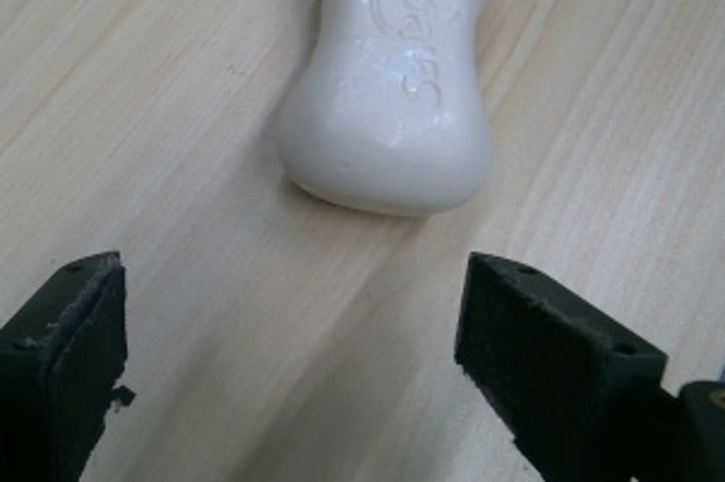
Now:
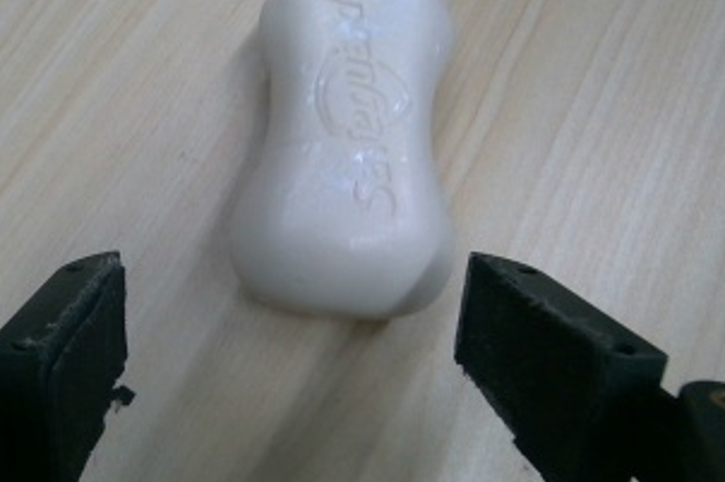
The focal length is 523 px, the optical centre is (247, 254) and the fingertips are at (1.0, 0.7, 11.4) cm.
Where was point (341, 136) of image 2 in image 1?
[393, 35]
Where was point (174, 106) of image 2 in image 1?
[224, 24]
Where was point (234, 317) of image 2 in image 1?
[273, 215]
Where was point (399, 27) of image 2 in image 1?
out of view
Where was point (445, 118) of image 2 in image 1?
[486, 45]
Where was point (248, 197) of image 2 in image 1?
[299, 91]
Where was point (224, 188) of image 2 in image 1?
[270, 99]
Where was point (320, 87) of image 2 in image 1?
out of view
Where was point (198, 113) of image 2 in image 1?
[247, 31]
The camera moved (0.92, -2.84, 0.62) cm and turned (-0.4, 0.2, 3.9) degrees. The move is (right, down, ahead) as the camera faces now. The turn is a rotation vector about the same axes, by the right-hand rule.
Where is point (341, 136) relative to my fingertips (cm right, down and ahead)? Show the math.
Same point in image 1: (393, 35)
Lens distortion: small
Without the rotation = (393, 35) rotated by (0.4, -0.2, -3.9) degrees = (376, 22)
Parallax in y = 22 - 136 = -114 px
Pixels from centre = 22 - 254 = -232 px
Depth = (focal length * move down - pixels from centre * move ahead) / parallax = (523 * (-2.84) - (-232) * 0.62) / (-114) = (-1485.32 - (-143.84)) / (-114) = -1341.48 / (-114) = 11.8 cm
Right of the camera = (x - centre x) * depth / focal length = (341 - 247) * 11.8 / 523 = 2.1 cm
Down from the camera = (y - centre y) * depth / focal length = (136 - 254) * 11.8 / 523 = -2.7 cm
From the fingertips = (right, down, depth) - fingertips = (2.1, -2.7, 11.8) - (1.0, 0.7, 11.4) = (1.1, -3.4, 0.4) cm
Would the fingertips close on that exact spot? no
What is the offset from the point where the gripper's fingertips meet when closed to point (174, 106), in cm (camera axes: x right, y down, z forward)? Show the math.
Same point in image 1: (224, 24)
Lens distortion: small
Without the rotation = (224, 24) rotated by (0.4, -0.2, -3.9) degrees = (206, 22)
Parallax in y = 22 - 106 = -84 px
Pixels from centre = 22 - 254 = -232 px
Depth = (focal length * move down - pixels from centre * move ahead) / parallax = (523 * (-2.84) - (-232) * 0.62) / (-84) = (-1485.32 - (-143.84)) / (-84) = -1341.48 / (-84) = 16.0 cm
Right of the camera = (x - centre x) * depth / focal length = (174 - 247) * 16.0 / 523 = -2.2 cm
Down from the camera = (y - centre y) * depth / focal length = (106 - 254) * 16.0 / 523 = -4.5 cm
From the fingertips = (right, down, depth) - fingertips = (-2.2, -4.5, 16.0) - (1.0, 0.7, 11.4) = (-3.2, -5.2, 4.6) cm
Would the fingertips close on that exact spot? no
